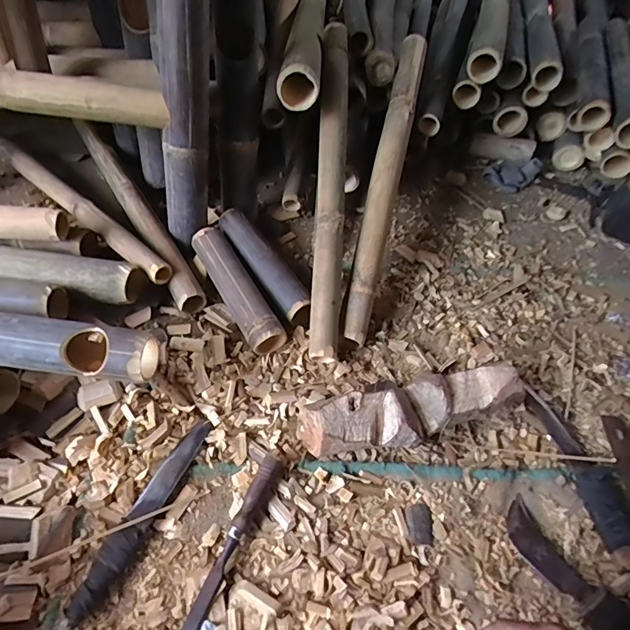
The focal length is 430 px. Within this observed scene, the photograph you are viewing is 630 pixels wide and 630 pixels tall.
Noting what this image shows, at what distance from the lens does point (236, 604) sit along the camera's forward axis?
0.494m

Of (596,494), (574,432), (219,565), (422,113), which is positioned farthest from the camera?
(422,113)

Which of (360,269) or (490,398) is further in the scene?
(360,269)

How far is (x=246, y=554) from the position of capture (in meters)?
0.532

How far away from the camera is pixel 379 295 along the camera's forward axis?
0.796m

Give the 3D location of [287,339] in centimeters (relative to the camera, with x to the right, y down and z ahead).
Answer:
(-4.4, 3.9, 69.9)

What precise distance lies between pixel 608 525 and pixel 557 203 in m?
0.697

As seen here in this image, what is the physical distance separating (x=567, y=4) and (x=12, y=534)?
183.7 cm

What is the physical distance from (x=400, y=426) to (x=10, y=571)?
0.497 m

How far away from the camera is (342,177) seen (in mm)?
745

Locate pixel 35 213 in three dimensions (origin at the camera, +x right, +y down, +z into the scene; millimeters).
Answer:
(-436, -159, 678)

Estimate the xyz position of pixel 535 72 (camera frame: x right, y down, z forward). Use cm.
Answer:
(46.1, -50.7, 90.8)

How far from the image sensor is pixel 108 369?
1.734ft

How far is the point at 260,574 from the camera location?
1.704 feet

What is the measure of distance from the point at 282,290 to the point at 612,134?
0.658 meters

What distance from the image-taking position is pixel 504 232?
3.096ft

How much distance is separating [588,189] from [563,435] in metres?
0.686

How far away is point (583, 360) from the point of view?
75.0 centimetres

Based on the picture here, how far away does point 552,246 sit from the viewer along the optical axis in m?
0.924

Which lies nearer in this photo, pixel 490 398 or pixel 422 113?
pixel 490 398

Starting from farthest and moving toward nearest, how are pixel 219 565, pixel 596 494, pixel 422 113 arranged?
pixel 422 113 → pixel 596 494 → pixel 219 565

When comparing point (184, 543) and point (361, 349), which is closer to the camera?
point (184, 543)

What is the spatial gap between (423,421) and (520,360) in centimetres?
23.4
